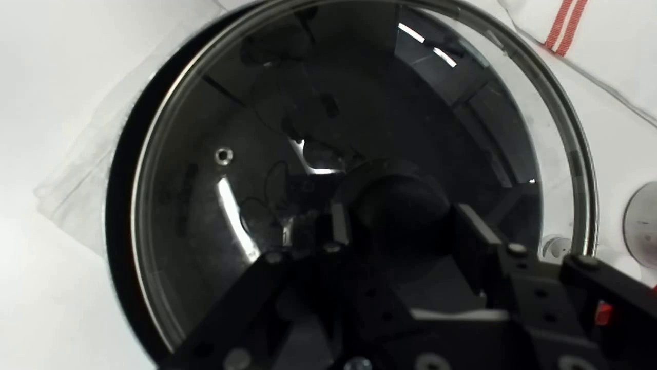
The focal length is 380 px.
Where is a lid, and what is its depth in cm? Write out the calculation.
Pixel: (334, 88)
Edge pixels: (133, 194), (564, 96)
Apparent size = √((564 − 133)² + (194 − 96)²) = 442 px
True size ≈ 24.1 cm
Distance from the camera = focal length × true size ÷ apparent size = 380 × 24.1 ÷ 442 = 20.7 cm
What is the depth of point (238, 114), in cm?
20.4
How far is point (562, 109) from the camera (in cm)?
21.7
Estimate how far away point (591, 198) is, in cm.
22.0
